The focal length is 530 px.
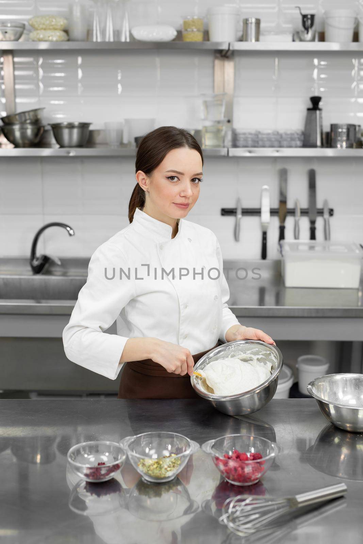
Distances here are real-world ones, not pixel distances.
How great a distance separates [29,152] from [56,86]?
496 millimetres

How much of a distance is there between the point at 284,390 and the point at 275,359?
1411mm

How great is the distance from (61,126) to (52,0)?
0.76m

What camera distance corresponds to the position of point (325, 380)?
1.44 meters

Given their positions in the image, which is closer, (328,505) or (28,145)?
(328,505)

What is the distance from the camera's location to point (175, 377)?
1633 millimetres

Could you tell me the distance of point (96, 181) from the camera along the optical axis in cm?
310

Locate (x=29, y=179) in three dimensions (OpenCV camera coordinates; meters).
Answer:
(-0.90, -0.54, 3.11)

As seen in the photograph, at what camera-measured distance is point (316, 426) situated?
135 centimetres

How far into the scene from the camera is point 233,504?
1010mm

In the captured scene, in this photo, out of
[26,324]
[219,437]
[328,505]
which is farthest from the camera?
[26,324]

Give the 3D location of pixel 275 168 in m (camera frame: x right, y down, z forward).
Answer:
(0.55, -0.60, 3.06)

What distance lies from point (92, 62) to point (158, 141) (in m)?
1.72

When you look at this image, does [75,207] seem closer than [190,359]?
No

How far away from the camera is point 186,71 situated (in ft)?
9.73

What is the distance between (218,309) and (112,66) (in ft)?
6.15

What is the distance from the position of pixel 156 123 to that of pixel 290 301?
1279mm

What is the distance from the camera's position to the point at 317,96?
9.61 feet

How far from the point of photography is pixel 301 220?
10.2 ft

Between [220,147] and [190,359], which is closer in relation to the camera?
[190,359]

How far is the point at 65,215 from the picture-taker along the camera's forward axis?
3.13 metres

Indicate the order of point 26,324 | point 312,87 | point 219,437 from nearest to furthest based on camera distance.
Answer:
point 219,437
point 26,324
point 312,87

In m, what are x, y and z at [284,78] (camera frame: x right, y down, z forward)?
(0.58, -1.09, 2.97)
